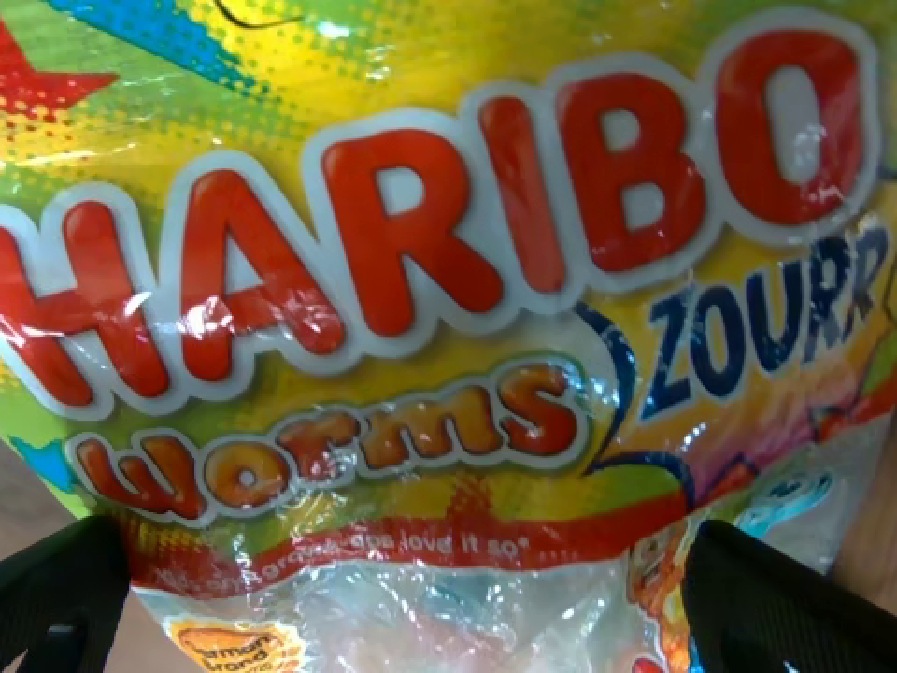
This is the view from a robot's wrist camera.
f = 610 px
Question: How far apart sideways are the gripper tips and the glossy Haribo bag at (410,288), and in what direction? Tell me briefly.
Answer: About 0.002 meters to the right.

Question: In the camera's picture, would you move the gripper up or down to point at the glossy Haribo bag? Answer in a sentence.
Answer: It's up.

